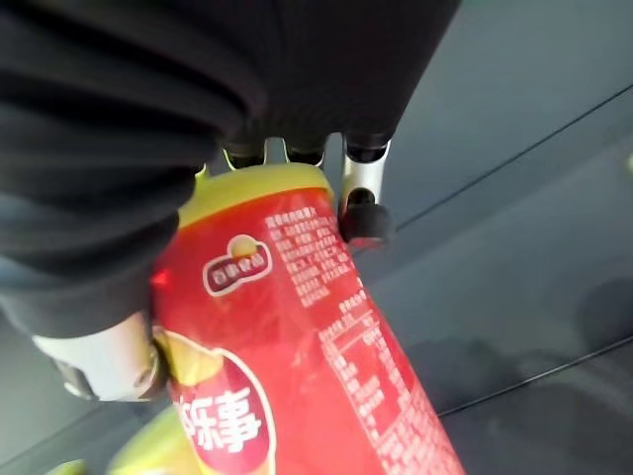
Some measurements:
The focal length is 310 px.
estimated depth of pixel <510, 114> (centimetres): 26.7
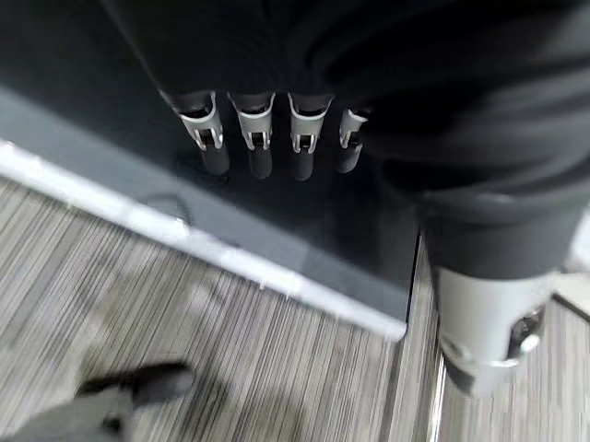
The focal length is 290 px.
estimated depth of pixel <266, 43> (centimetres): 6.3
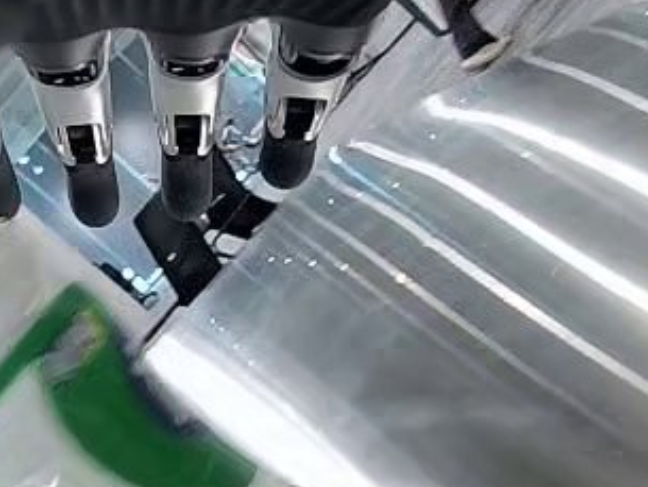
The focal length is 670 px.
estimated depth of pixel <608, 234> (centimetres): 21.6
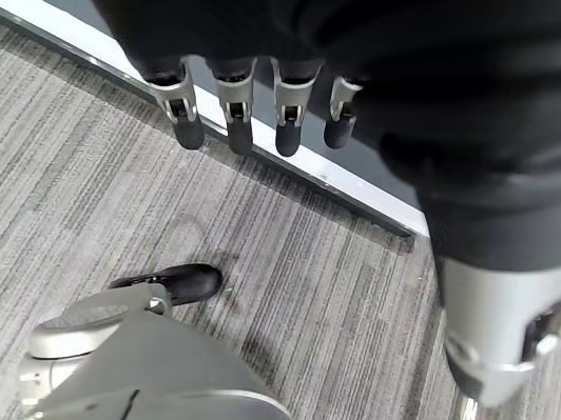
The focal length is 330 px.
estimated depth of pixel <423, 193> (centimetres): 6.4
